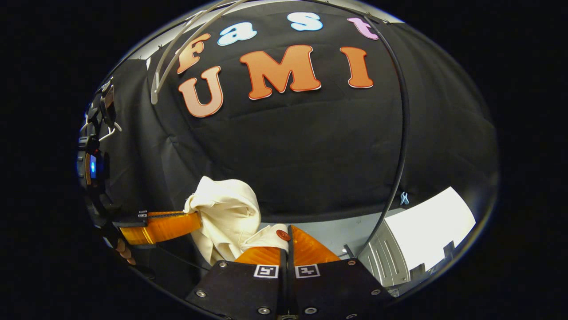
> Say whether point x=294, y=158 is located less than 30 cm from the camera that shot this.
No.
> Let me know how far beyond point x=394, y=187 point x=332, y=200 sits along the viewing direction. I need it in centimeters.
Around 51.0 cm.
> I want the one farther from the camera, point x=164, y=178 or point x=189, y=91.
Point x=164, y=178.
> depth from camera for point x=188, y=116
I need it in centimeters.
Around 64.9 cm.
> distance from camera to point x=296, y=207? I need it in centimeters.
Around 85.8 cm.
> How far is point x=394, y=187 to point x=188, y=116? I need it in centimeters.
Around 101.8 cm.
